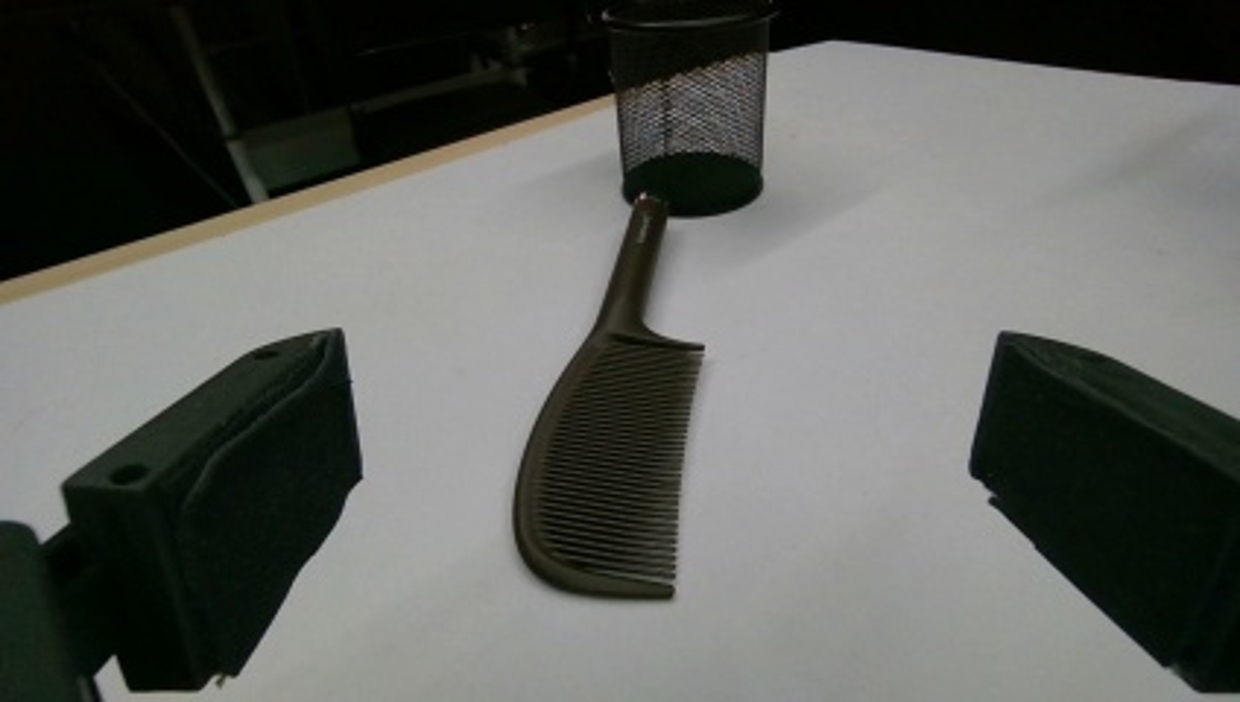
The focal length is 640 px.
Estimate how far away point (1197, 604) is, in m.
0.062
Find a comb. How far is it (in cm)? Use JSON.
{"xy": [595, 504], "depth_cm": 19.0}
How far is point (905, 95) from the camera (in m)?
0.501
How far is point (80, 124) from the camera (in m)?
1.361
